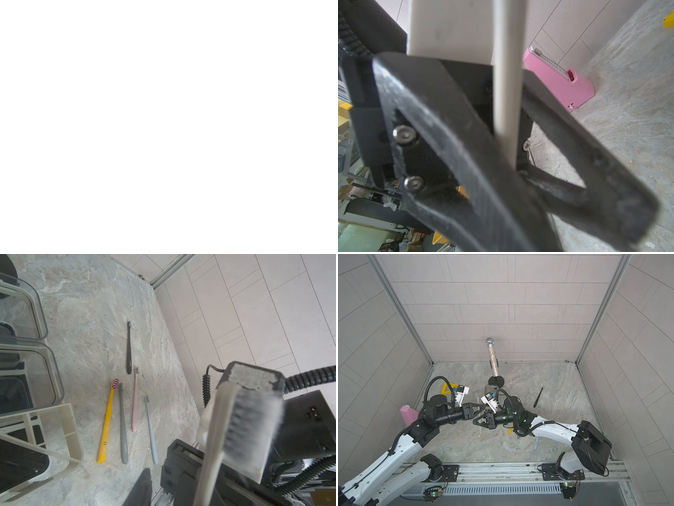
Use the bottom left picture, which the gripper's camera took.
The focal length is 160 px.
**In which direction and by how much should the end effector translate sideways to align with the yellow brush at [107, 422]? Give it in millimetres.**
left 145

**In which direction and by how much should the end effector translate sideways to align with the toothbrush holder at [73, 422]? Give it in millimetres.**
left 122

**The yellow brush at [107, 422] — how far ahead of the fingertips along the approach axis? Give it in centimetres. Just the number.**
20.8

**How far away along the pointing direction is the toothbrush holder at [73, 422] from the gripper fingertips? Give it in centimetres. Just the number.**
8.8

